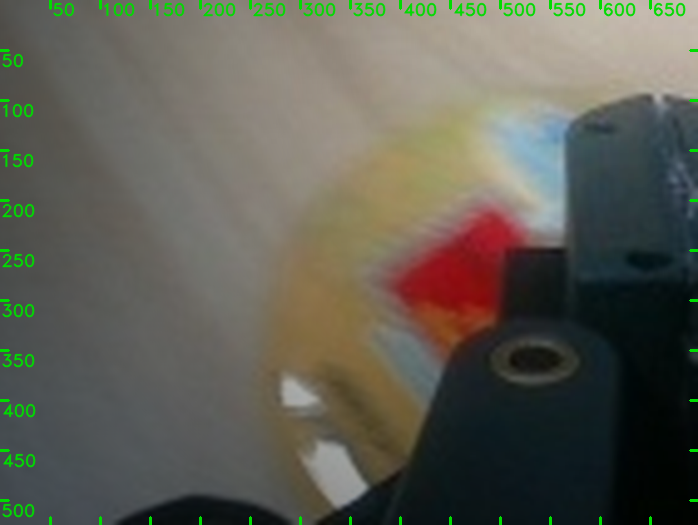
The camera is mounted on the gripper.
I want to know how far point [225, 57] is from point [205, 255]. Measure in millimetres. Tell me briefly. roughly 38 mm
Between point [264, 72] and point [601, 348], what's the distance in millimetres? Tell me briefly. Estimated: 119 mm.
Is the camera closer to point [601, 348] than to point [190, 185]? yes
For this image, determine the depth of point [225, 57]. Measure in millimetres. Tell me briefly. 186 mm from the camera.
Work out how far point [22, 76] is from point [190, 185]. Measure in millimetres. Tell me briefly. 40 mm
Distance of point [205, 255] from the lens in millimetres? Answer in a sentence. It's roughly 169 mm from the lens.
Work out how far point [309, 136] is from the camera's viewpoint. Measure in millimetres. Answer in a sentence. Its depth is about 175 mm.
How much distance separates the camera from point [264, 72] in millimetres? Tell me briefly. Maybe 183 mm.
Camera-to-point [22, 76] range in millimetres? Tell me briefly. Roughly 193 mm.
